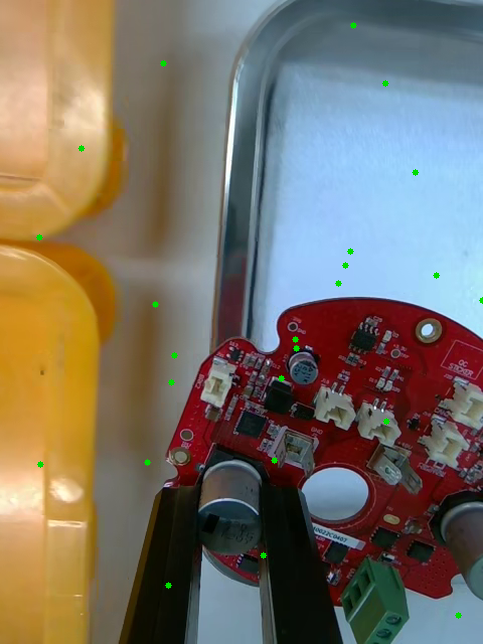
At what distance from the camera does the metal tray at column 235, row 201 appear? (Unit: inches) 6.4 inches
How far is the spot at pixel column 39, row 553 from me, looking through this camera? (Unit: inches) 8.4 inches
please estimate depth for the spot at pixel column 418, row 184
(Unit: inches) 7.2 inches
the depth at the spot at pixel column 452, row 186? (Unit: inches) 7.3 inches
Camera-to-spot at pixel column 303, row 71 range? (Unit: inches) 6.4 inches
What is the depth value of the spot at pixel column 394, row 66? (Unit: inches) 6.3 inches
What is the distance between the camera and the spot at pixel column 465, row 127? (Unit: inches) 7.0 inches
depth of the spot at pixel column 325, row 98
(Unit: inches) 6.7 inches
